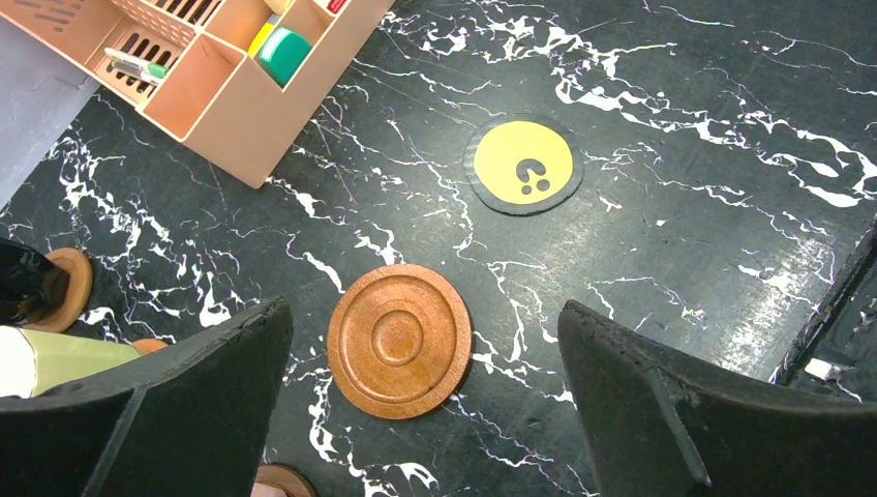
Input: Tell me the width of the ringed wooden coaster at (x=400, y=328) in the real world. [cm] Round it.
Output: 11
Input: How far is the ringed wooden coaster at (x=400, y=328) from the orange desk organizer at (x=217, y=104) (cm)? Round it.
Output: 22
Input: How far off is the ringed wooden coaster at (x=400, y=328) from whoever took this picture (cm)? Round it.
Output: 32
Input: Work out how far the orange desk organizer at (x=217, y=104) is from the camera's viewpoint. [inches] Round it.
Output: 13
